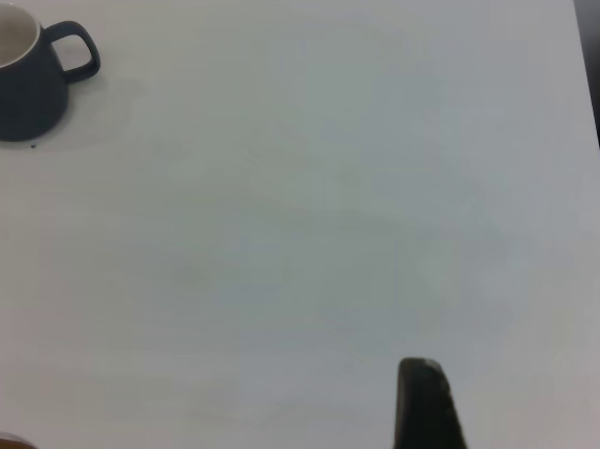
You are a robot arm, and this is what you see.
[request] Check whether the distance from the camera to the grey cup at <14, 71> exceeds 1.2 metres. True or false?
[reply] false
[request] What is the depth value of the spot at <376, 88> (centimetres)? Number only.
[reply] 62.3
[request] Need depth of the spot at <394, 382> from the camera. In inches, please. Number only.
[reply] 18.8
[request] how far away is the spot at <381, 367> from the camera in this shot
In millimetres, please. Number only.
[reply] 483
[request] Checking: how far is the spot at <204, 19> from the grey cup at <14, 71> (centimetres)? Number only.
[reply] 22.2
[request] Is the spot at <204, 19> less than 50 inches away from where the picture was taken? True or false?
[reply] true
